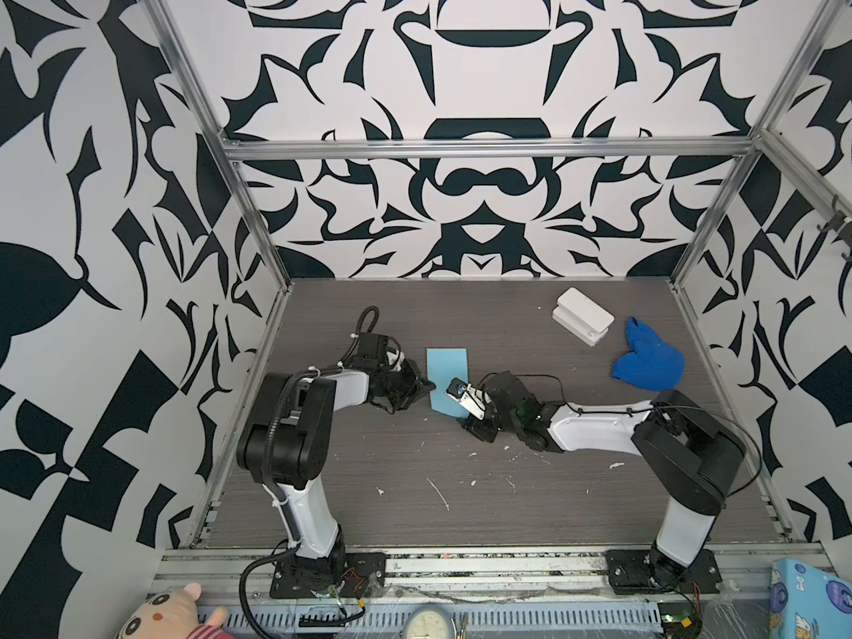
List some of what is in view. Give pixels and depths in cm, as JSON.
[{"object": "round analog clock", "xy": [426, 632], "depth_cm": 66.3}, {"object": "white slotted cable duct", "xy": [324, 617], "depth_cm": 74.2}, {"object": "white rectangular box", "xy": [584, 318], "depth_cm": 107.1}, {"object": "small black electronics module", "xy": [680, 622], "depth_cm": 71.7}, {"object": "pink plush toy", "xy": [172, 624], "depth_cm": 64.5}, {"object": "blue tissue pack", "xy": [812, 611], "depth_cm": 67.5}]
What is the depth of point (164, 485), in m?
0.783
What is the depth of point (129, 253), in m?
0.703
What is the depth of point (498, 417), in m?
0.784
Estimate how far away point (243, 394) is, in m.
1.057
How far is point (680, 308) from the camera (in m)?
1.225
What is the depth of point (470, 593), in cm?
74.3
